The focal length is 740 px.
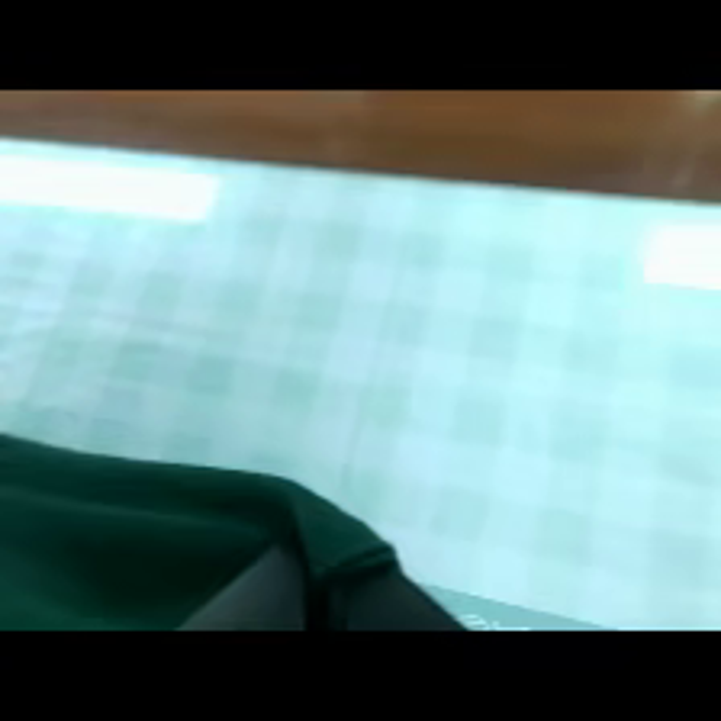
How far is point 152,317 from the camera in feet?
2.337

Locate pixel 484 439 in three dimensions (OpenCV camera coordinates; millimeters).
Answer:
(142, 32, 613)

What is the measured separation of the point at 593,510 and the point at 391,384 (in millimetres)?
194

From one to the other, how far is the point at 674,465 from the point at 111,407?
0.482m

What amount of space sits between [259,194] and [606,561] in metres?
0.473

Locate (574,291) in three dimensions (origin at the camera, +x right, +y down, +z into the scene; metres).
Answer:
(0.231, -0.097, 0.653)

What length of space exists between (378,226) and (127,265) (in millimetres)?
253

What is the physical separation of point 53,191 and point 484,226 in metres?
0.456

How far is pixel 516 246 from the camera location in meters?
0.680

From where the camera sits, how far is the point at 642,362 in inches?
24.35

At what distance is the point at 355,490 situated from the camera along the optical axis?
613 mm

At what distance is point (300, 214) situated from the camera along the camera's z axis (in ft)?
2.407

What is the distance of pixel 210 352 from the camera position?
689mm

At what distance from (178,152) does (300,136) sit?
0.132 meters

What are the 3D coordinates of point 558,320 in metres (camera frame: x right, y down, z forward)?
(0.215, -0.070, 0.647)

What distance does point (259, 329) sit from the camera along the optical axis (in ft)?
2.263

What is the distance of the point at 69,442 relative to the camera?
2.204 feet

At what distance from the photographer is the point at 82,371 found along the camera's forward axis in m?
0.701
